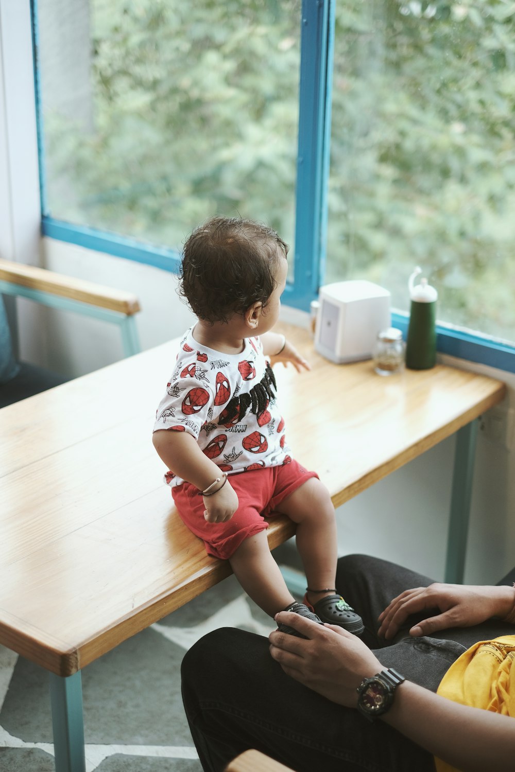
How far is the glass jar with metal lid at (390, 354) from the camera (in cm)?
190.7
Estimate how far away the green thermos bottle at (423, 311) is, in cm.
189.0
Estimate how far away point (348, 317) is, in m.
1.92
